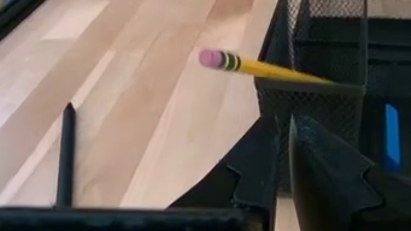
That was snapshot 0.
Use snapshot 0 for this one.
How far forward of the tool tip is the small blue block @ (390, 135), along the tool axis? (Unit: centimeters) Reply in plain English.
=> I'd say 12.3cm.
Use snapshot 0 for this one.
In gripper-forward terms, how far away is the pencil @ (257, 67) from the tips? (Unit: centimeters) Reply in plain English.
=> Around 6.7cm forward.
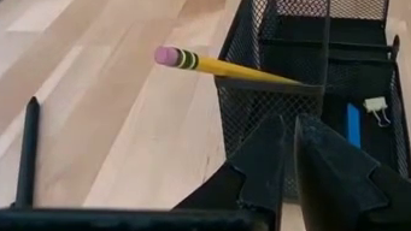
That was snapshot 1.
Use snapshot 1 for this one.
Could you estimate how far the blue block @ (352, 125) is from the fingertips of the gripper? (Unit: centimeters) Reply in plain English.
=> About 17.0cm.
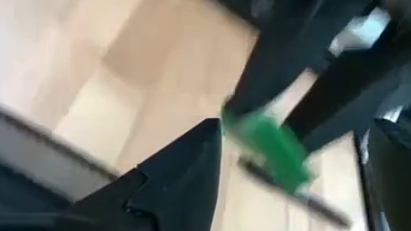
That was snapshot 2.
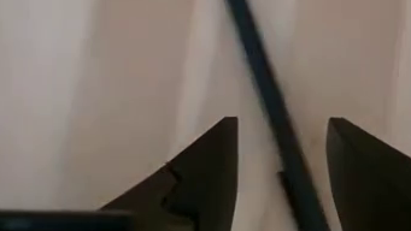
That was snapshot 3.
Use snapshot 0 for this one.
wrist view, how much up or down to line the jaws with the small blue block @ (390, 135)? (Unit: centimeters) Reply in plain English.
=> Go 7.1cm down.
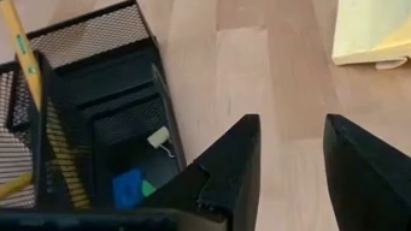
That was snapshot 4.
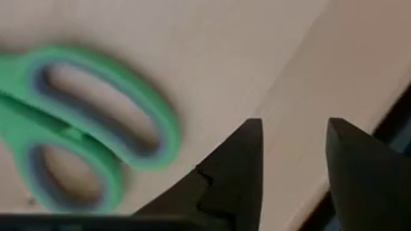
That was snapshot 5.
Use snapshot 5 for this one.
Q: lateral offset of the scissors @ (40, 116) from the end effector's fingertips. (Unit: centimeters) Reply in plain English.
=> Should be 10.5cm left.
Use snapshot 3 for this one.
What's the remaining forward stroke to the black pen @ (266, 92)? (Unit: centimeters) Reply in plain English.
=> About 6.4cm.
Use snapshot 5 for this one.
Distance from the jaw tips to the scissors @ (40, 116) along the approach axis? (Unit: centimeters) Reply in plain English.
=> Roughly 6.2cm ahead of the tips.
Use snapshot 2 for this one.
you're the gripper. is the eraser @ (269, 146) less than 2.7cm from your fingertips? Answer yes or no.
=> Yes.
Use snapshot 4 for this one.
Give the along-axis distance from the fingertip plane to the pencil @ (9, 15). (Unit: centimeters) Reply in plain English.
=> Approximately 11.0cm.
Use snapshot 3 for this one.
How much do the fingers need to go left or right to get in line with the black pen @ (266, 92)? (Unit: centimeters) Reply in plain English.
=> 0.2cm left, roughly.
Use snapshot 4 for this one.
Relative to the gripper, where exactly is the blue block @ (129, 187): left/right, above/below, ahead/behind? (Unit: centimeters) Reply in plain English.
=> Estimate: 9.1cm left, 11.1cm down and 12.3cm forward.
